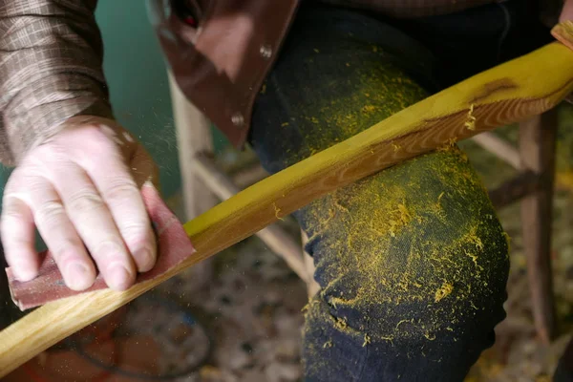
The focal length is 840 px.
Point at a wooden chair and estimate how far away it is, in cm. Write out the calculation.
Pixel: (502, 196)
Opposite edges: (181, 170), (551, 216)
Apparent span = sqrt((551 - 181)^2 + (216 - 170)^2) = 373 px
True span: about 40.2 cm
Distance from the camera = focal length * true span / apparent span = 840 * 40.2 / 373 = 90.5 cm
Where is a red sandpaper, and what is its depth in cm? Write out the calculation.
Pixel: (53, 277)
Opposite edges: (13, 300), (181, 227)
Apparent span = sqrt((181 - 13)^2 + (300 - 227)^2) = 183 px
True span: about 11.6 cm
Distance from the camera = focal length * true span / apparent span = 840 * 11.6 / 183 = 53.2 cm
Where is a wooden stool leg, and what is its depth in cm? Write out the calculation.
Pixel: (539, 217)
Opposite edges: (539, 116), (542, 341)
Apparent span = sqrt((542 - 539)^2 + (341 - 116)^2) = 225 px
True span: about 25.8 cm
Distance from the camera = focal length * true span / apparent span = 840 * 25.8 / 225 = 96.3 cm
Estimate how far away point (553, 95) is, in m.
0.683
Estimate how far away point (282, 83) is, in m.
0.739
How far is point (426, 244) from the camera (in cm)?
62.2
